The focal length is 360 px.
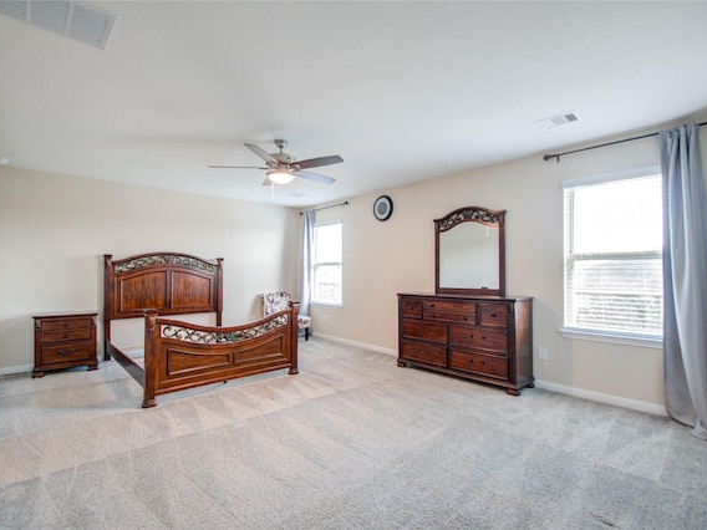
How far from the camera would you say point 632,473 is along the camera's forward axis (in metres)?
2.33

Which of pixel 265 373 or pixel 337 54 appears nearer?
pixel 337 54

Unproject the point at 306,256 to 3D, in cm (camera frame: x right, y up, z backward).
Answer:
(-89, 15, -682)

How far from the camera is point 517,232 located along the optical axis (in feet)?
13.8

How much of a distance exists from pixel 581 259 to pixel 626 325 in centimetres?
72

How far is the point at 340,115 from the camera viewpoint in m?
2.97

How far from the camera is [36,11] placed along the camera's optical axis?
1738 millimetres

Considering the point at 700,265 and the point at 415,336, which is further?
the point at 415,336

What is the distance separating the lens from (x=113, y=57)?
7.03ft

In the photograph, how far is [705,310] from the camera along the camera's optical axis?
2974 millimetres

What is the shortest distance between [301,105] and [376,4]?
3.79 ft

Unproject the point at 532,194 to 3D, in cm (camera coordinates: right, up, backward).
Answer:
(197, 78, -407)

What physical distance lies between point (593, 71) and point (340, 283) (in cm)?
473

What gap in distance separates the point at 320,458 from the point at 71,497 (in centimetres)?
142

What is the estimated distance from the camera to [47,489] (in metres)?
2.04

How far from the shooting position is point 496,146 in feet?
12.2

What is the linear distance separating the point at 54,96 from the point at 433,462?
3.72m

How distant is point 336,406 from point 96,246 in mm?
4101

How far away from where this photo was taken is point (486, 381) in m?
3.90

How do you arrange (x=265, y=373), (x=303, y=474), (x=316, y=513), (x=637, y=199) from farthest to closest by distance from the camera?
(x=265, y=373)
(x=637, y=199)
(x=303, y=474)
(x=316, y=513)

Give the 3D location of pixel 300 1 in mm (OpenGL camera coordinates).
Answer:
(-254, 1255, -1725)

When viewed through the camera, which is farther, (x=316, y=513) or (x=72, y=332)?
(x=72, y=332)

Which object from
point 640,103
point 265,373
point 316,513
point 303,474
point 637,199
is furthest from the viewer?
point 265,373
